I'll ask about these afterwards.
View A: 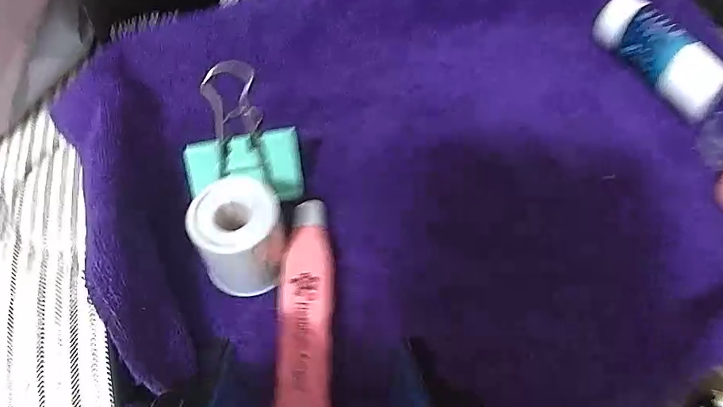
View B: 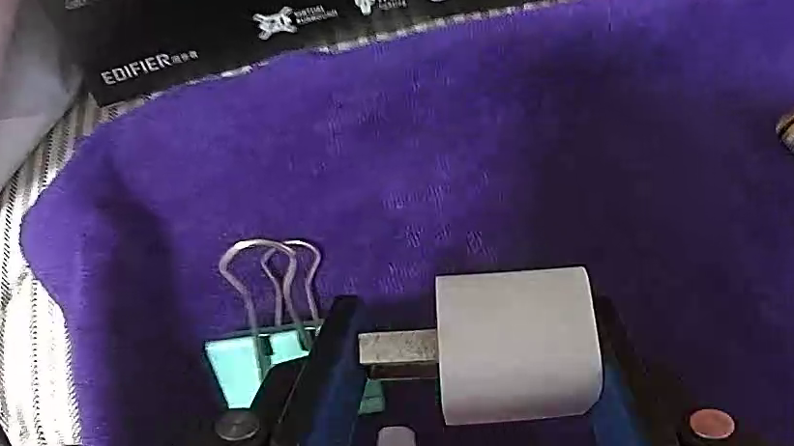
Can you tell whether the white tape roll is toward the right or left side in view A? Left
